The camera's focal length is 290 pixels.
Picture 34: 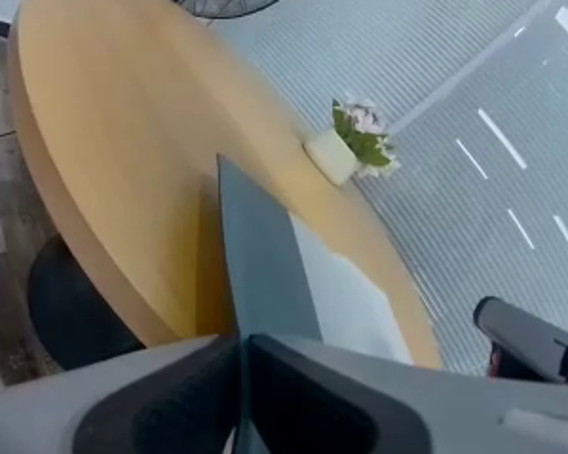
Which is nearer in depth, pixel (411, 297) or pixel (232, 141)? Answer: Pixel (232, 141)
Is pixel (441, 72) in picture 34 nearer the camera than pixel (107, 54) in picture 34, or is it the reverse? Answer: Pixel (107, 54) in picture 34
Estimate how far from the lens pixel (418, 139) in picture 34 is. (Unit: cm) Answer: 100 cm
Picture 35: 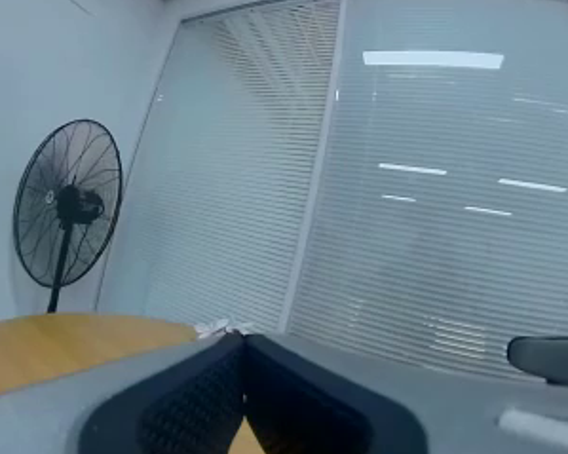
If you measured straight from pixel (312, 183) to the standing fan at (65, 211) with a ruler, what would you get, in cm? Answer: 108 cm
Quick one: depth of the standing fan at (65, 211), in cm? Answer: 105 cm
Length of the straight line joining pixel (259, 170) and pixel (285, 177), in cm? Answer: 13 cm
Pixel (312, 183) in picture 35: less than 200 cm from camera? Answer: Yes
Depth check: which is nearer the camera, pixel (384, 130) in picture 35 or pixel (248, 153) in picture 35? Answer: Pixel (384, 130) in picture 35
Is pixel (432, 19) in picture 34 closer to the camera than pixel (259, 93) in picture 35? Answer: Yes
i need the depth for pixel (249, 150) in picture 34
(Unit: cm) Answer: 31 cm
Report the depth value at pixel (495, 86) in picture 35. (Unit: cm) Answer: 91 cm
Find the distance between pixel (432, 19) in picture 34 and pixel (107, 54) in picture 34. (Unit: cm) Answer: 123 cm
